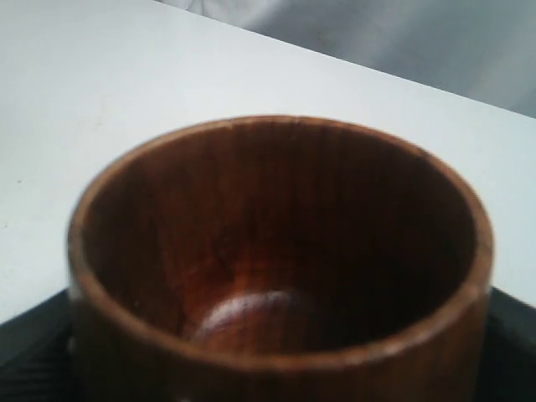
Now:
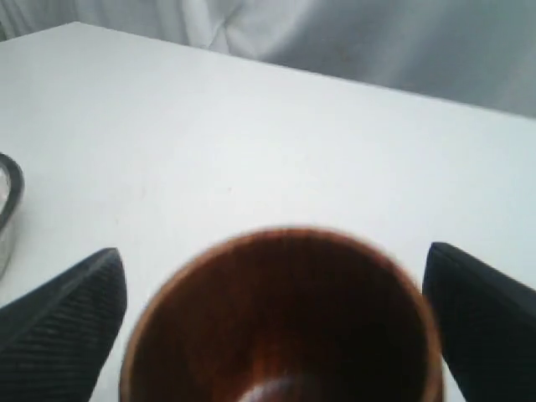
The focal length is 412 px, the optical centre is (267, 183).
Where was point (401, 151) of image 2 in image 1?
[380, 121]
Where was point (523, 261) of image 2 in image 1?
[496, 233]
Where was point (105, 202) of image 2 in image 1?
[55, 129]
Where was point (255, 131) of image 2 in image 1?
[231, 85]
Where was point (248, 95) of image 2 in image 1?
[225, 52]
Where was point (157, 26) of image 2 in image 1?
out of view
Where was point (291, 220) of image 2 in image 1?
hidden
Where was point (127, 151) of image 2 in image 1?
[87, 84]
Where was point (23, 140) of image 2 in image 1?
out of view
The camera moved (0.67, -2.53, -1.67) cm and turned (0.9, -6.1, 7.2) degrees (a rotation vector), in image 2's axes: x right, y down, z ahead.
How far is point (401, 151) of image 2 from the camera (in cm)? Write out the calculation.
Same point in image 1: (380, 121)
Lens distortion: small
Without the rotation = (380, 121) rotated by (-0.9, 6.1, -7.2) degrees = (420, 109)
Parallax in y = 109 - 151 = -42 px
Pixels from centre = 109 - 183 = -74 px
Depth = (focal length × move down - pixels from centre × move ahead) / parallax = (412 × (-2.53) - (-74) × (-1.67)) / (-42) = (-1042.36 - 123.58) / (-42) = -1165.94 / (-42) = 27.8 cm
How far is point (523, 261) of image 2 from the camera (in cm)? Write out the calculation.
Same point in image 1: (496, 233)
Lens distortion: small
Without the rotation = (496, 233) rotated by (-0.9, 6.1, -7.2) degrees = (563, 209)
Parallax in y = 209 - 261 = -52 px
Pixels from centre = 209 - 183 = 26 px
Depth = (focal length × move down - pixels from centre × move ahead) / parallax = (412 × (-2.53) - 26 × (-1.67)) / (-52) = (-1042.36 - (-43.42)) / (-52) = -998.94 / (-52) = 19.2 cm
